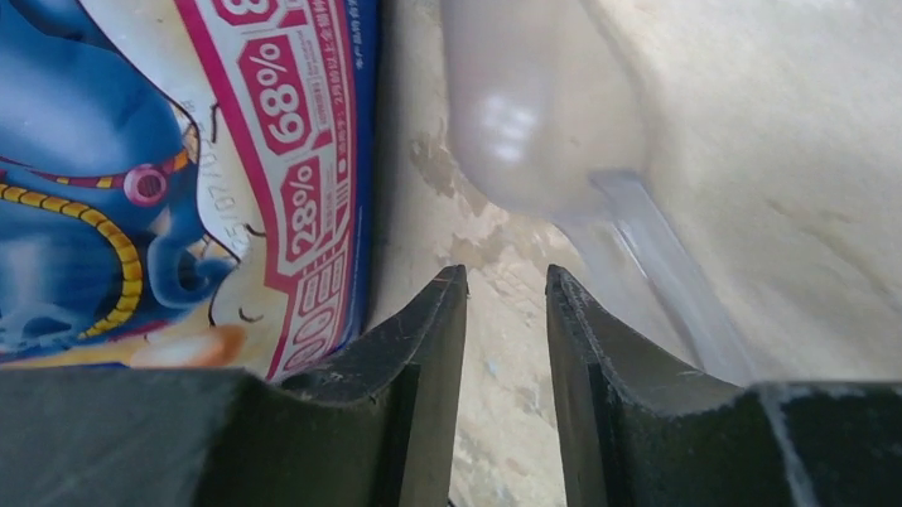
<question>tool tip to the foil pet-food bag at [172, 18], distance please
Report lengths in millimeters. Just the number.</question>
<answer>139</answer>
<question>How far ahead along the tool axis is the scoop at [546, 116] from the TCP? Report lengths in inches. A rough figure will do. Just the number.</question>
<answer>3</answer>
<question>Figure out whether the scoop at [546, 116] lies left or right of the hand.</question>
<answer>right</answer>
